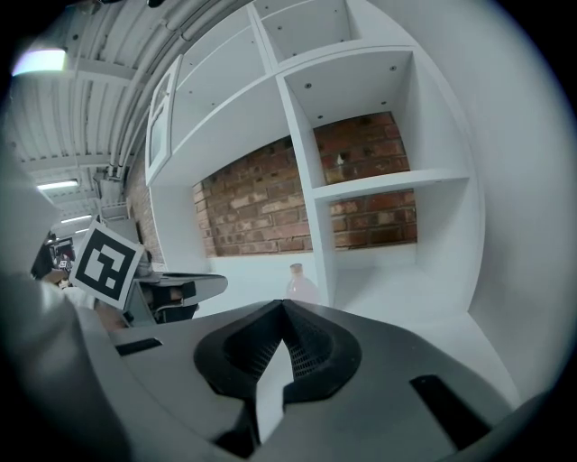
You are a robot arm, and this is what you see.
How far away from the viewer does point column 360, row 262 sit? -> about 15.7 inches
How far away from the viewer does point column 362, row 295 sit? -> about 11.0 inches
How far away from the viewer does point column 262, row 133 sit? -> about 14.9 inches
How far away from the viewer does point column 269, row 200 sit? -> about 22.7 inches
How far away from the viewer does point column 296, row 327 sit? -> about 3.2 inches
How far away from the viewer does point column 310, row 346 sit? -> about 2.7 inches
